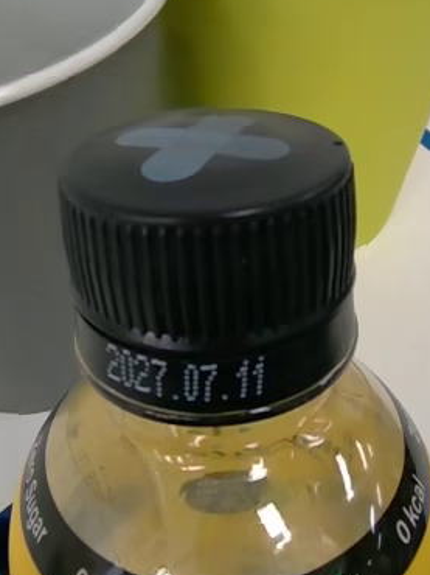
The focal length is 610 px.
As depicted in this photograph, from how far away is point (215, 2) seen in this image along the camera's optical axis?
0.941 ft

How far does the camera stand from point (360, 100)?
1.063 feet

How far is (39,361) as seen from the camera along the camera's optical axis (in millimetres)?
329

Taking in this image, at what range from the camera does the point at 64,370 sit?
34.5cm

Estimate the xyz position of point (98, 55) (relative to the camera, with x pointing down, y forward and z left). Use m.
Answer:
(-0.077, 0.203, 0.039)

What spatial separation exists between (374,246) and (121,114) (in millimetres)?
266

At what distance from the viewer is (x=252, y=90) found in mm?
321

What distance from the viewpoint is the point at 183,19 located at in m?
0.311

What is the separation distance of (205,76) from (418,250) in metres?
0.213

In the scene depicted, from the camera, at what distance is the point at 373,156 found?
1.215ft

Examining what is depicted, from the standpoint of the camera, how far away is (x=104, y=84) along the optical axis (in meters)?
0.216

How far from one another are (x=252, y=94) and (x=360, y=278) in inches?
6.67

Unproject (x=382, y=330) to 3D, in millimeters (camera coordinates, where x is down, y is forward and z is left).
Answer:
(28, 404, -112)

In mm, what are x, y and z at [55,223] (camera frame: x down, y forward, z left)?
(-26, 250, 65)

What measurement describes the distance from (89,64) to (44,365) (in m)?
0.183

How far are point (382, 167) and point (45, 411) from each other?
259mm

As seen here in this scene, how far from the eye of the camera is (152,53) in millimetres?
242
